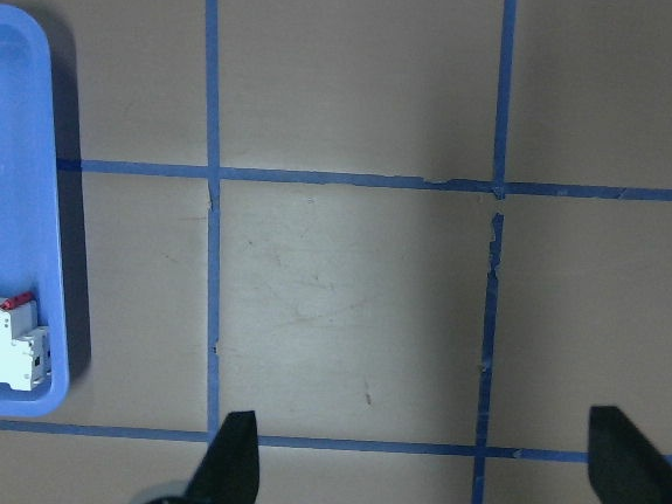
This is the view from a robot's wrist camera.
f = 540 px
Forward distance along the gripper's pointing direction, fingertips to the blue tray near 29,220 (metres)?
roughly 0.302 m
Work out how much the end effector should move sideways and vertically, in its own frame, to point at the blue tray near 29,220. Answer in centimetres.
left by 31.0 cm; up by 2.8 cm
